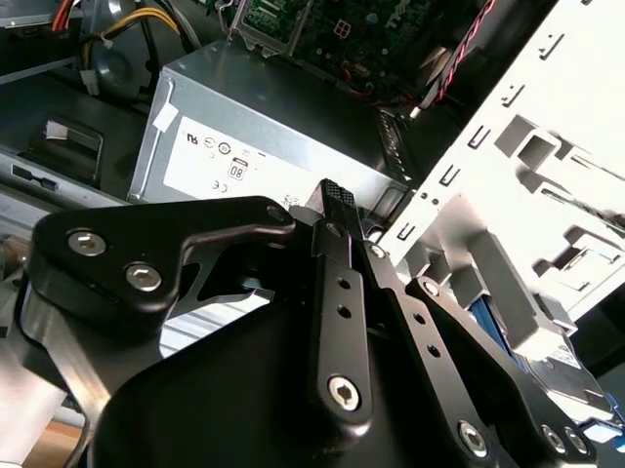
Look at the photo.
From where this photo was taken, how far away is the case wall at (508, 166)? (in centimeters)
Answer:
About 36.0 cm.
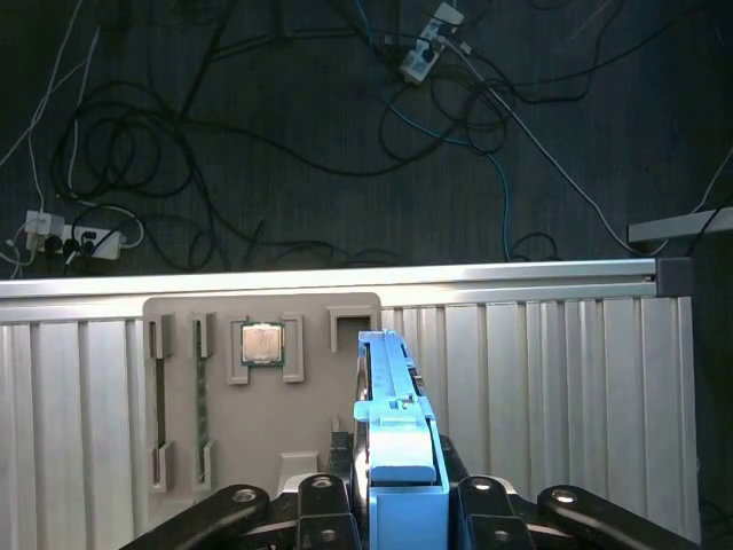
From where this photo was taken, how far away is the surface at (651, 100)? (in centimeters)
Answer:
About 132.8 cm.
